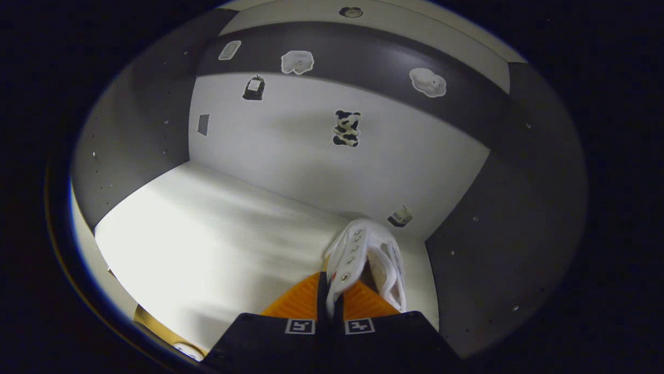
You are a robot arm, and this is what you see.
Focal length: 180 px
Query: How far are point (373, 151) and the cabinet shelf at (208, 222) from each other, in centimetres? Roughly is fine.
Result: About 24 cm apart.
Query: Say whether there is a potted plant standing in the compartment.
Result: No, there is no potted plant in view.
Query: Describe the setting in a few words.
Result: Inside a pale, dark-sided compartment with stickers
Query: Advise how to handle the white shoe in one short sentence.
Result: Grip it gently and keep it level so that it doesn't slip or get scuffed.
